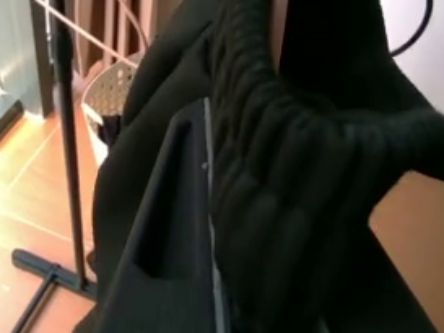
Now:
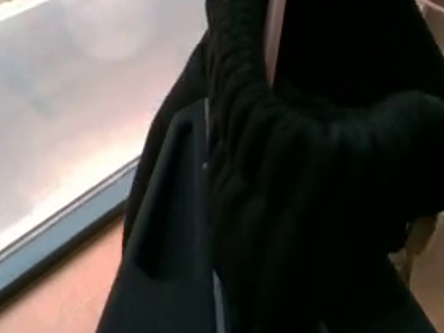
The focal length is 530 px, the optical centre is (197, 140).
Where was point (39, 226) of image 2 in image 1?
out of view
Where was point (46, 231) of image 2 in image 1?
out of view
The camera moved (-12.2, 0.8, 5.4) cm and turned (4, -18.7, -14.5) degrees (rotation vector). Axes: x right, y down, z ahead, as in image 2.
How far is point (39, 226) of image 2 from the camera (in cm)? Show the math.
Same point in image 1: out of view, so can't triangulate
Depth ~ 136.4 cm
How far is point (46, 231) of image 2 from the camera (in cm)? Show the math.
Same point in image 1: out of view, so can't triangulate
Depth ~ 137.2 cm
